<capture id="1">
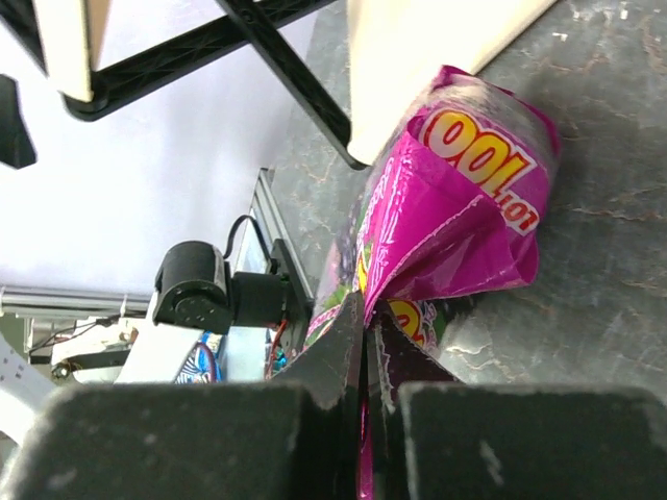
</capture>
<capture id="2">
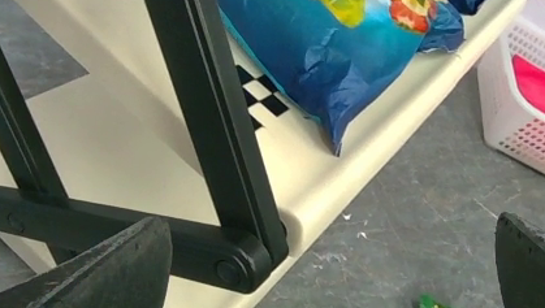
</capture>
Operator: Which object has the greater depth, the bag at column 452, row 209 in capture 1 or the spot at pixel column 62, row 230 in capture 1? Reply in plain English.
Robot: Of the two, the bag at column 452, row 209 in capture 1 and the spot at pixel column 62, row 230 in capture 1, the farther is the spot at pixel column 62, row 230 in capture 1.
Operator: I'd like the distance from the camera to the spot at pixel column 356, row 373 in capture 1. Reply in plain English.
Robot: The z-distance from the camera to the spot at pixel column 356, row 373 in capture 1 is 0.083 metres.
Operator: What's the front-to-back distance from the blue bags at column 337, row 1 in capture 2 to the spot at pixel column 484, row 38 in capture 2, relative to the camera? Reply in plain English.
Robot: The distance from the camera to the spot at pixel column 484, row 38 in capture 2 minus the distance to the blue bags at column 337, row 1 in capture 2 comes out to 0.151 metres.
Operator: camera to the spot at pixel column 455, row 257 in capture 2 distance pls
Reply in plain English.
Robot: In camera coordinates, the spot at pixel column 455, row 257 in capture 2 has a depth of 0.610 metres.
